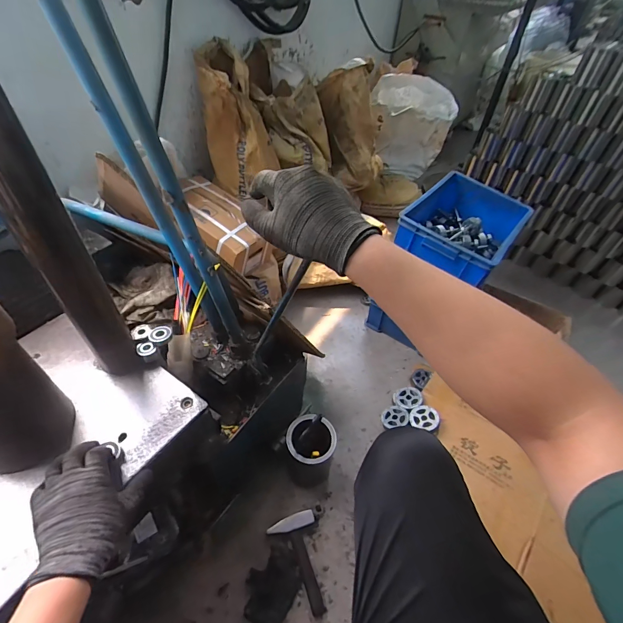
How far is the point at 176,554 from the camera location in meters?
0.773

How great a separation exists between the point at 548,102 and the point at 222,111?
1.162 metres

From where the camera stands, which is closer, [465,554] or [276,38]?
[465,554]

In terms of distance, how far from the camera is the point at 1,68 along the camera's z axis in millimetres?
801

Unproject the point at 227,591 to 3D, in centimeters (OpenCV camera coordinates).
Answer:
(-18.4, 61.3, 76.2)

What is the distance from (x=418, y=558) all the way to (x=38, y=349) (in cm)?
71.6

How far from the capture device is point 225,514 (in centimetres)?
83.0

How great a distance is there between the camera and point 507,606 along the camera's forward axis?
0.441 m

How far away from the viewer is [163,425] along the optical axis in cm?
55.9

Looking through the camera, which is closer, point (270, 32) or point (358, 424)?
point (358, 424)

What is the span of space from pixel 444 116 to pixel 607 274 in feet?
3.272

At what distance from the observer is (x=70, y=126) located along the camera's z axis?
91.9 centimetres

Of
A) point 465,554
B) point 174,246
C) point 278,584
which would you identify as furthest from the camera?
point 278,584

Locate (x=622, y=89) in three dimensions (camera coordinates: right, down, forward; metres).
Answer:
(0.980, -0.701, 1.099)

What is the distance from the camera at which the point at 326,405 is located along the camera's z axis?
108.0 cm

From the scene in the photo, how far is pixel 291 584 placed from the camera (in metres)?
0.780

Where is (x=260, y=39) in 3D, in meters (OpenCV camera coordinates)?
(-0.193, -1.023, 1.309)

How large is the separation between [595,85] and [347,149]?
34.03 inches

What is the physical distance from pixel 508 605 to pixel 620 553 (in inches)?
12.14

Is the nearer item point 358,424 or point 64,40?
point 64,40

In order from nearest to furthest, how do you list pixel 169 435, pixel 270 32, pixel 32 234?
pixel 32 234 < pixel 169 435 < pixel 270 32

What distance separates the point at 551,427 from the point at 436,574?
28.8 centimetres

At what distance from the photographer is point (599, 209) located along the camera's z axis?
1.326 m
